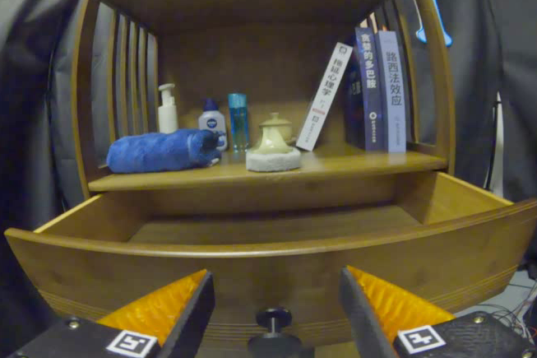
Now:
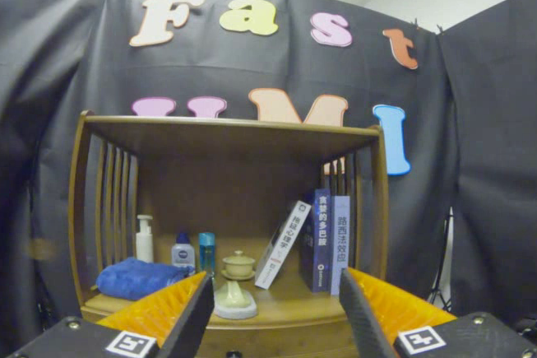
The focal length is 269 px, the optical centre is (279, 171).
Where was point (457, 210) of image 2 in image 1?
[504, 97]
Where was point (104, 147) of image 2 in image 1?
[115, 19]
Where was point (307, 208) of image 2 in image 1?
[348, 50]
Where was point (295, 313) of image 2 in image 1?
[347, 167]
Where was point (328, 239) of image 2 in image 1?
[378, 80]
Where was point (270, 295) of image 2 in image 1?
[315, 155]
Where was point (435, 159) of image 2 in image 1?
[476, 40]
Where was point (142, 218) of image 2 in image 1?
[164, 88]
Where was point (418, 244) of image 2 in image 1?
[470, 128]
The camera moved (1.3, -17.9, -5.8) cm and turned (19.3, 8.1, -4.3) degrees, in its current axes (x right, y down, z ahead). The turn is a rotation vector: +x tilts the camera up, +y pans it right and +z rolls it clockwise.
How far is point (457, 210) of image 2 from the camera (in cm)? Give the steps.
Same point in image 1: (504, 97)
Lens distortion: too large to triangulate
Depth by eye ≈ 102.4 cm
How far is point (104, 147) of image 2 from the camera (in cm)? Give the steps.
Same point in image 1: (115, 19)
Lens distortion: too large to triangulate
Depth by eye ≈ 47.7 cm
